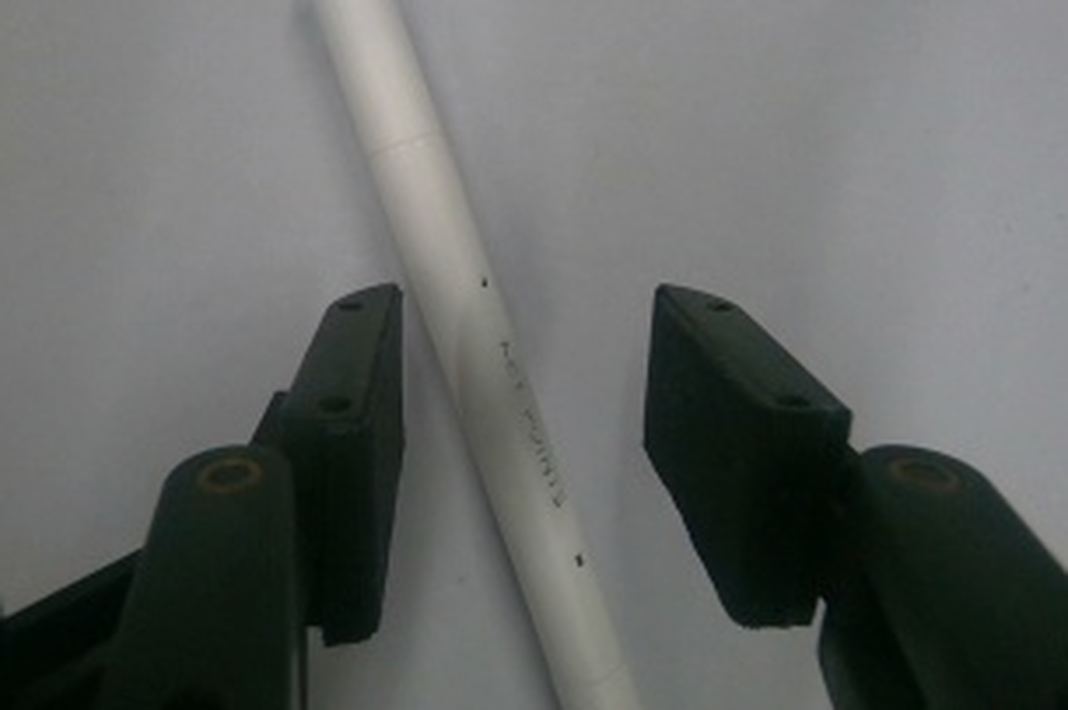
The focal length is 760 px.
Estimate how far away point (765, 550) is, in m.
0.072
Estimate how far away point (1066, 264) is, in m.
0.150
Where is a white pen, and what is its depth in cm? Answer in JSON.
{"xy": [397, 120], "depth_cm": 11.6}
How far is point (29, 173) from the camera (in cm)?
11.9
